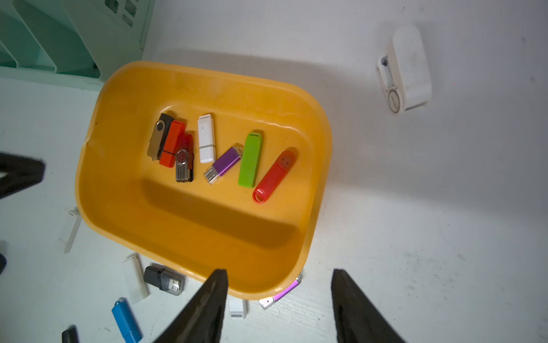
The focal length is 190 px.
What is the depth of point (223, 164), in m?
0.221
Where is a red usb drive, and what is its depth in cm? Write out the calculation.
Pixel: (278, 170)
Edges: (255, 202), (292, 152)
Size in the image = sqrt((292 - 255)**2 + (202 - 152)**2) = 62 px
True size ~ 6.5 cm
Depth = focal length * true size / size in the image = 190 * 6.5 / 62 = 19.9 cm
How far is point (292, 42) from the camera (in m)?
0.223
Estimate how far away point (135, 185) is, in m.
0.250
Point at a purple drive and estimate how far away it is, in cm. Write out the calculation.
Pixel: (231, 156)
Edges: (206, 179), (241, 148)
Size in the image = sqrt((241 - 206)**2 + (179 - 148)**2) = 47 px
True size ~ 5.3 cm
Depth = focal length * true size / size in the image = 190 * 5.3 / 47 = 21.4 cm
